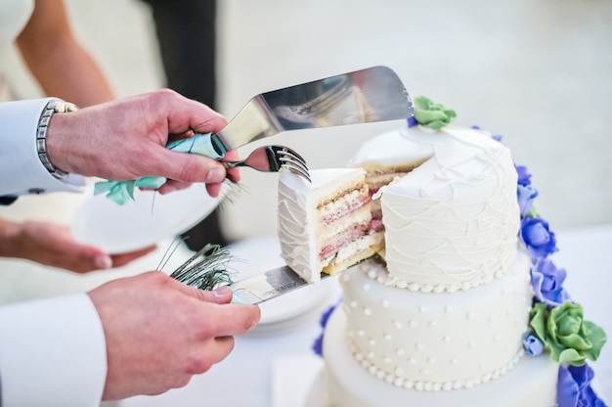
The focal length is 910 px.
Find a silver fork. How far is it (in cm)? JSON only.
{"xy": [273, 160], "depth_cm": 74.8}
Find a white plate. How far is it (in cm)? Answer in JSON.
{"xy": [142, 218], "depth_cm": 100.8}
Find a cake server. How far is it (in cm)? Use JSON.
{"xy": [317, 108], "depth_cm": 74.1}
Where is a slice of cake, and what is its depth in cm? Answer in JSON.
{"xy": [326, 221], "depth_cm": 77.3}
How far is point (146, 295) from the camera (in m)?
0.663
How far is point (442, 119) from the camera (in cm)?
78.2
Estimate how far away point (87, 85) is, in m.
1.158
